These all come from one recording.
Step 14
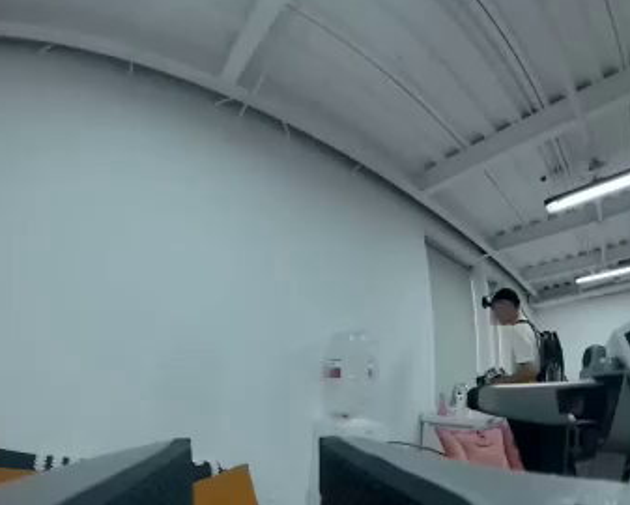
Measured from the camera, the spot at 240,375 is 1.2 m away.
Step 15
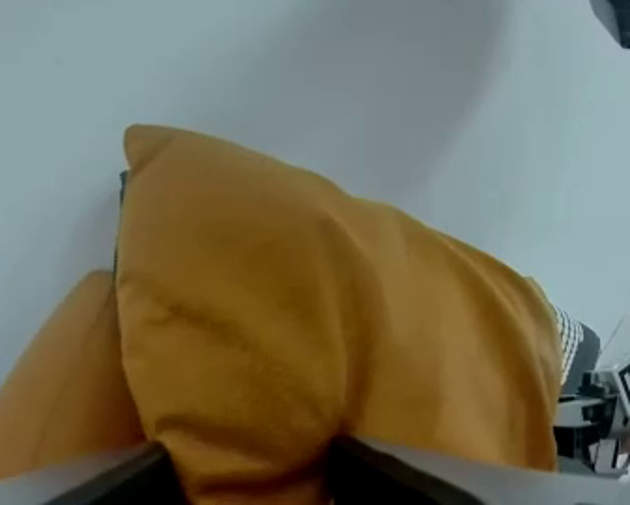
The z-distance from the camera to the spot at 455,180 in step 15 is 0.3 m.
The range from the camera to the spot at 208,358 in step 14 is 1.2 m.
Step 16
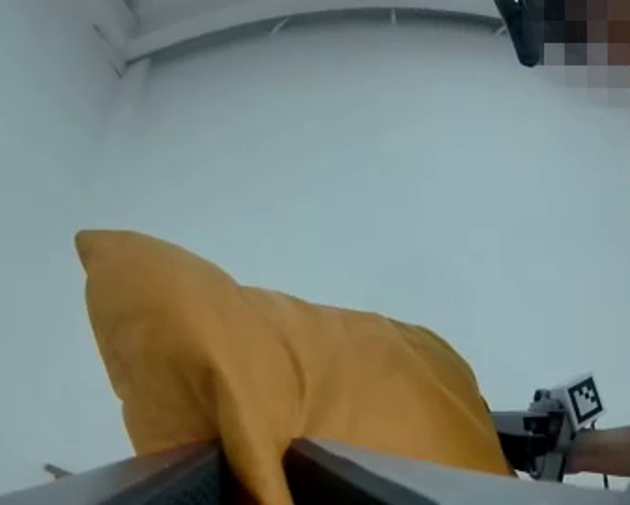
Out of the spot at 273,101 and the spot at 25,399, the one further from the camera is the spot at 273,101.
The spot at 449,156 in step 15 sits 0.3 m from the camera.
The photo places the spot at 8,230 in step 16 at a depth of 0.6 m.
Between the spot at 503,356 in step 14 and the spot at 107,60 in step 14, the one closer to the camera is the spot at 107,60 in step 14.
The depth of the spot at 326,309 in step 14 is 1.7 m.
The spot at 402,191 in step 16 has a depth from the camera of 1.0 m.
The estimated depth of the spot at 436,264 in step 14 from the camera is 3.3 m.
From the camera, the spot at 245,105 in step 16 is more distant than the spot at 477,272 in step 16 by 0.3 m.
